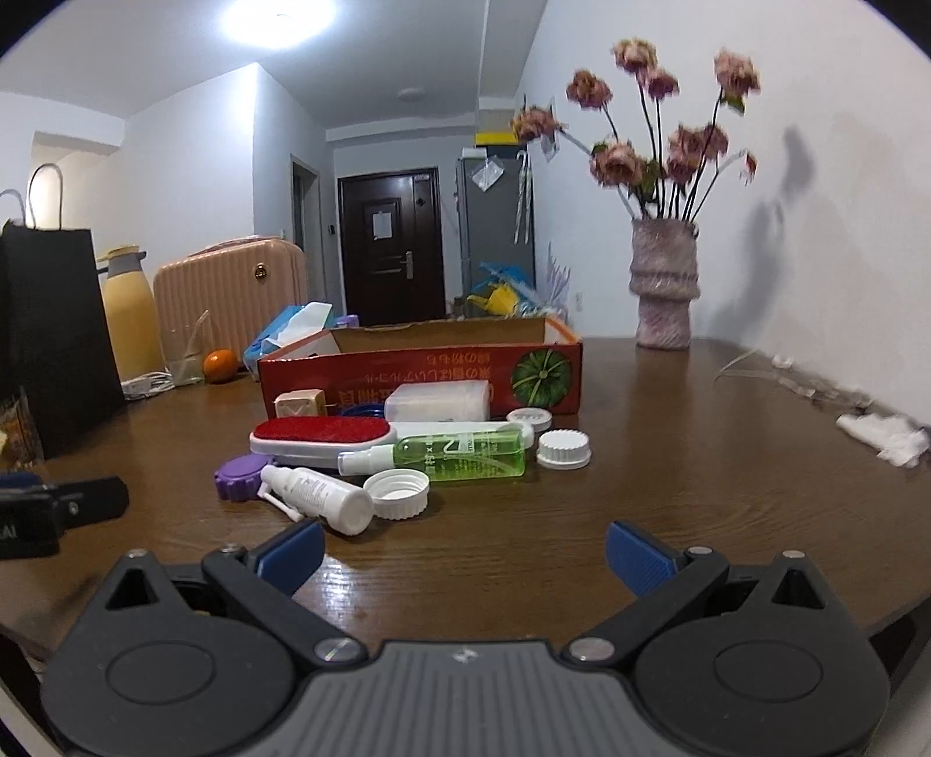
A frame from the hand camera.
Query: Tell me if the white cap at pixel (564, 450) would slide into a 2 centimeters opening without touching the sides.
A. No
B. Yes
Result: A
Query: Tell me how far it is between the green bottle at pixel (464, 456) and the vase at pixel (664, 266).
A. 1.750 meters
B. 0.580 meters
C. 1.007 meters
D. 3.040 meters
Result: B
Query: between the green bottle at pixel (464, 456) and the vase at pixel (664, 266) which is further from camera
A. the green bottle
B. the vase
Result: B
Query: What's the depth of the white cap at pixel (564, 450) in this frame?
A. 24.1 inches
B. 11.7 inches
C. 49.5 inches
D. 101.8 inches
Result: B
